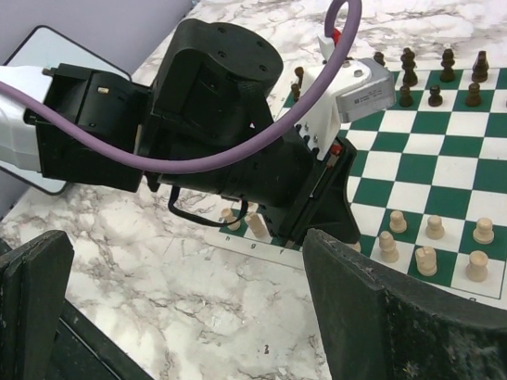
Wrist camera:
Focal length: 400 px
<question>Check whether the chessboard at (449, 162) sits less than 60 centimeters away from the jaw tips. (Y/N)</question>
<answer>Y.</answer>
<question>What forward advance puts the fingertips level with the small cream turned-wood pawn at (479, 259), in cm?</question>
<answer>8.9 centimeters.</answer>
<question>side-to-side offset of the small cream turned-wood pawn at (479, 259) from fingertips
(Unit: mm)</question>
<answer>243 millimeters to the right.</answer>
